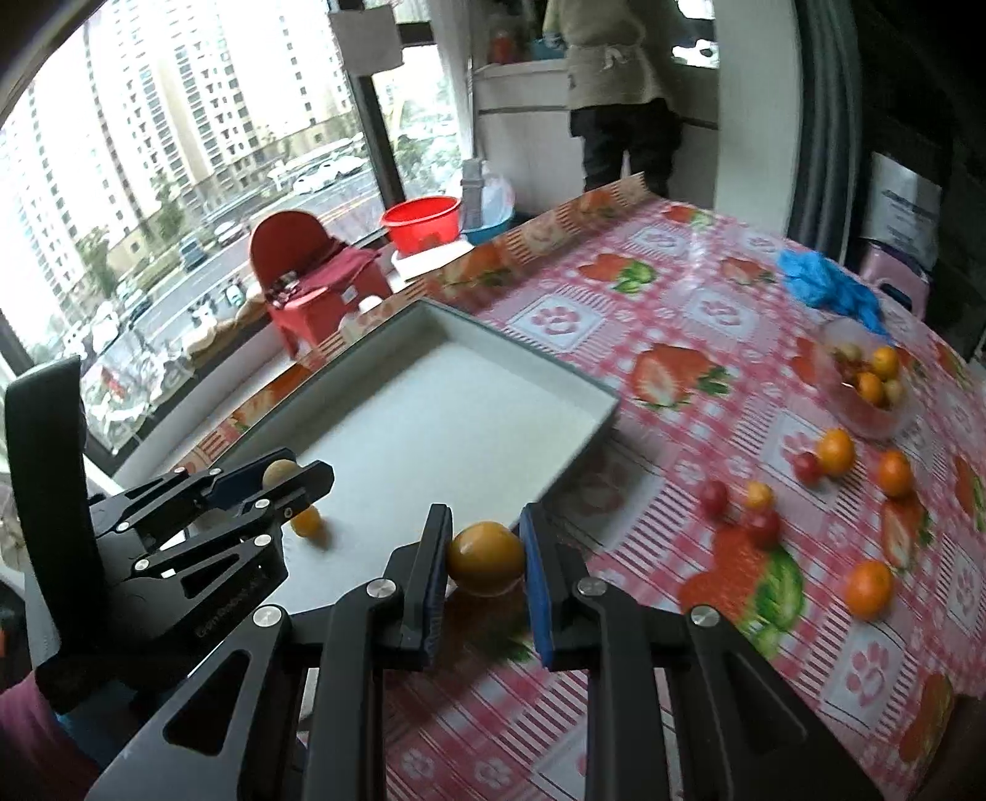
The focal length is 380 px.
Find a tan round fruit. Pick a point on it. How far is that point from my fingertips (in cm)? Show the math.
Where the fingertips would meet: pixel (486, 525), depth: about 12.9 cm
Tan round fruit: pixel (484, 557), depth: about 10.2 cm
Forward = object depth - fingertip depth = 10.2 - 12.9 = -2.7 cm
Right of the fingertips: about -0.1 cm
Down from the fingertips: about 0.2 cm
Straight-line distance = sqrt(forward^2 + right^2 + down^2) = sqrt((-2.7)^2 + (-0.1)^2 + 0.2^2) = 2.7 cm
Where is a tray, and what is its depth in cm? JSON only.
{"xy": [436, 410], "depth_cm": 29.5}
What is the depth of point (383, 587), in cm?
7.6
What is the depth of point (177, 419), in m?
1.143
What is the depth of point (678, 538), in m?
0.202
